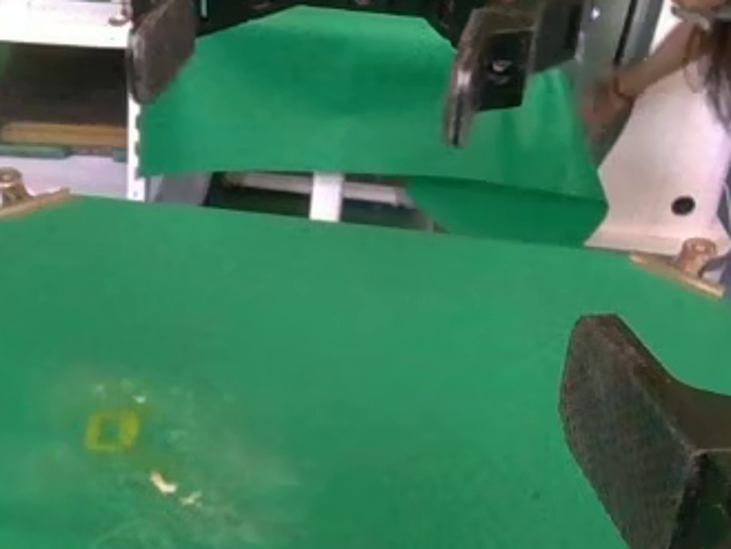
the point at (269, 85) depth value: 134.5 cm
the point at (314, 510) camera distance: 54.1 cm
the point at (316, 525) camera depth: 53.1 cm
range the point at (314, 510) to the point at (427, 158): 89.8 cm
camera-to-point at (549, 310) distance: 74.5 cm
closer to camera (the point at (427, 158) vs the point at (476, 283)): The point at (476, 283)
